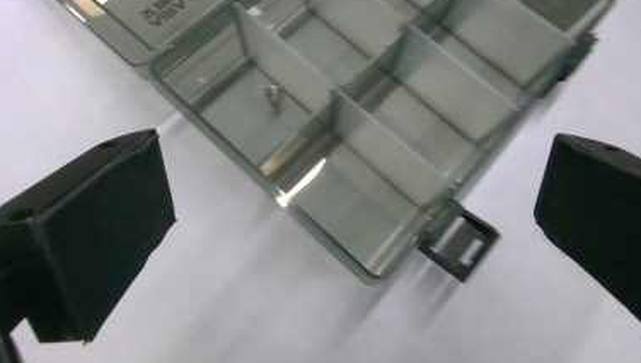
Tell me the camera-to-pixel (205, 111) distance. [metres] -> 0.195 metres
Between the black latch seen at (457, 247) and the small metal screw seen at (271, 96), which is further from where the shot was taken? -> The small metal screw
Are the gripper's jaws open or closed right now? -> They are open.
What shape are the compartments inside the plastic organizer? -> The compartments are rectangular.
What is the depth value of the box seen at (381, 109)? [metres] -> 0.201 metres
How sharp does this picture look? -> Somewhat blurry and grainy.
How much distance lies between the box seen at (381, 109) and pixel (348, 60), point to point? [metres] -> 0.035 metres
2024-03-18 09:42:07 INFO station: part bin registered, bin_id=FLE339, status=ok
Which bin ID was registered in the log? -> The registered bin ID was FLE339.
